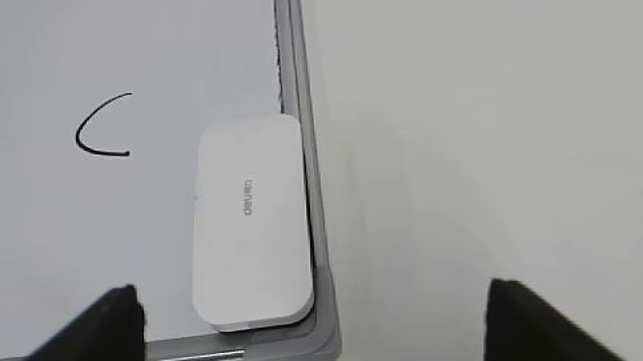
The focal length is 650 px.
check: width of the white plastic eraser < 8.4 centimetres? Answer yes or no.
yes
